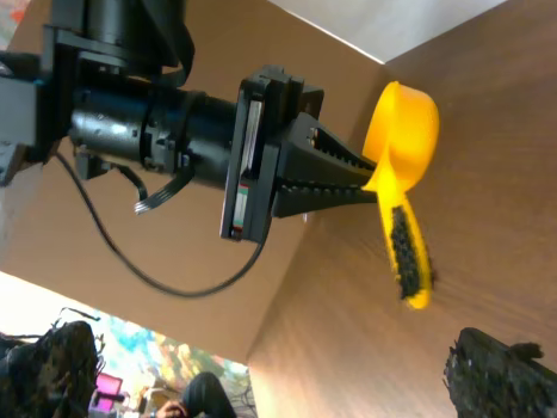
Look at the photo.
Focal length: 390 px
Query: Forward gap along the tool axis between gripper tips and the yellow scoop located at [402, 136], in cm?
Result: 12.1
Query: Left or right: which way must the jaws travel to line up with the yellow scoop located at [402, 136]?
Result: right
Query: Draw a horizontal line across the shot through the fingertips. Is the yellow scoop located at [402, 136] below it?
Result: no
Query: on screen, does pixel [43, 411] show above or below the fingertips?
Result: below
